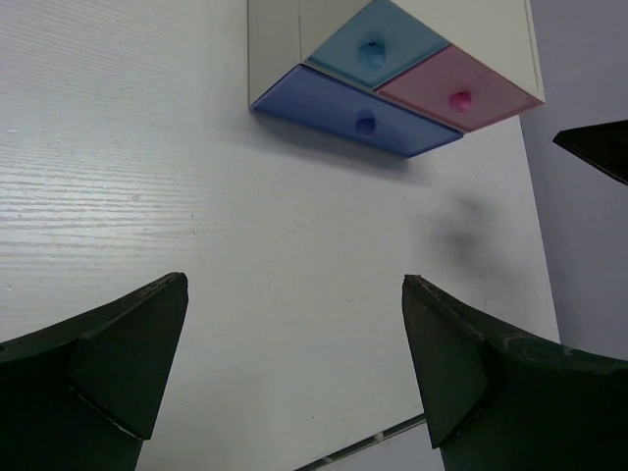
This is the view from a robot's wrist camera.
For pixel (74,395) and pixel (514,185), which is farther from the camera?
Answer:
That would be pixel (514,185).
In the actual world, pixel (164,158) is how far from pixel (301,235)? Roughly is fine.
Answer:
Around 0.14 m, point to point.
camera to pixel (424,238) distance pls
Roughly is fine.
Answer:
That's 0.48 m.
